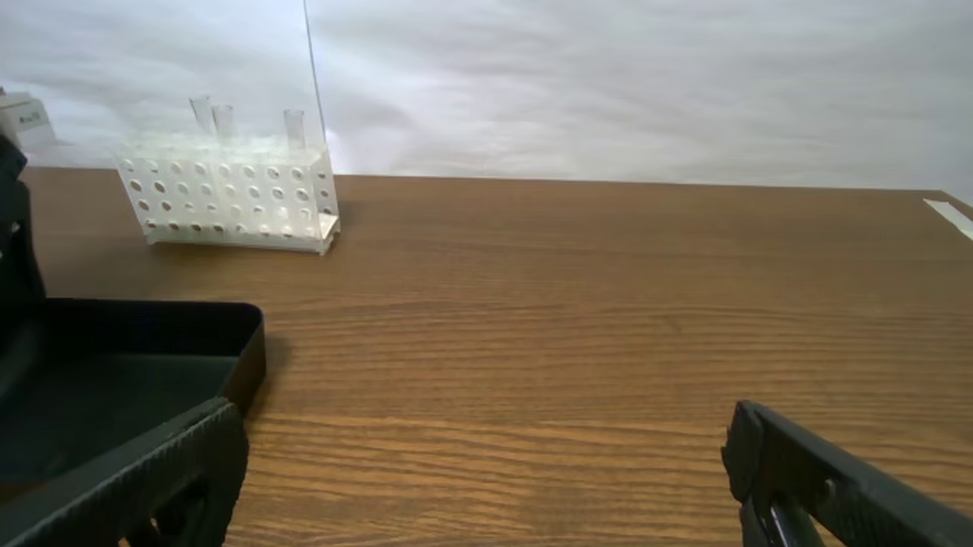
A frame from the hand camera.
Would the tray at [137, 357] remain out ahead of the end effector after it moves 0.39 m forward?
no
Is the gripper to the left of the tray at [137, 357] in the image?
no
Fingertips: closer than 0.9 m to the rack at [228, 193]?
yes
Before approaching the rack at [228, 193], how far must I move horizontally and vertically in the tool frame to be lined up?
left by 0.237 m, down by 0.071 m
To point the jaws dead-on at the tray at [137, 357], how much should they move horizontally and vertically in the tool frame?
left by 0.246 m, down by 0.139 m
